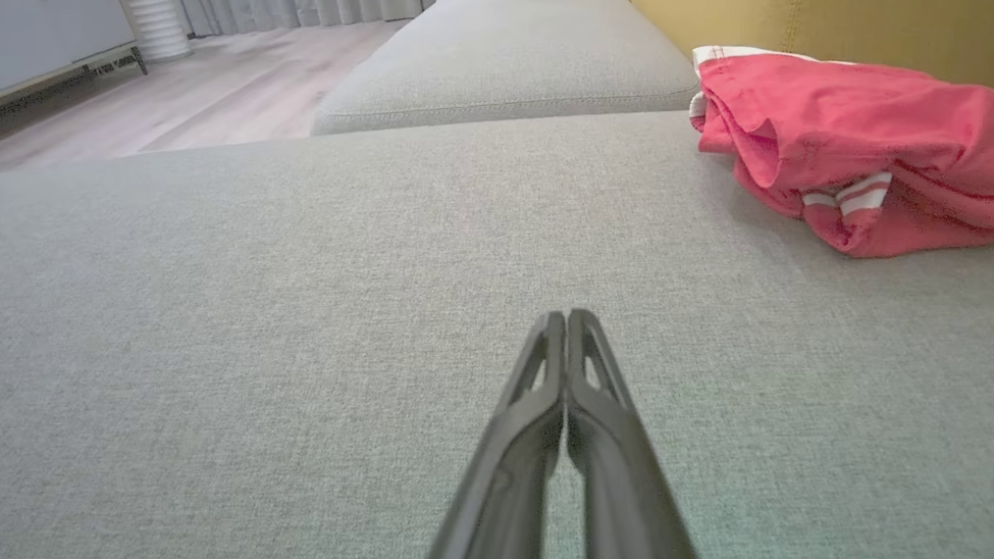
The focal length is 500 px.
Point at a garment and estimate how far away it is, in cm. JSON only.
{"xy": [895, 149], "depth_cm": 21.3}
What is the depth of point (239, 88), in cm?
219.3
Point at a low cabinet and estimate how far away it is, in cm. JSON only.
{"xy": [9, 42], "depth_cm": 188.4}
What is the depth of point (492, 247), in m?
0.26
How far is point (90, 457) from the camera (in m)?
0.18
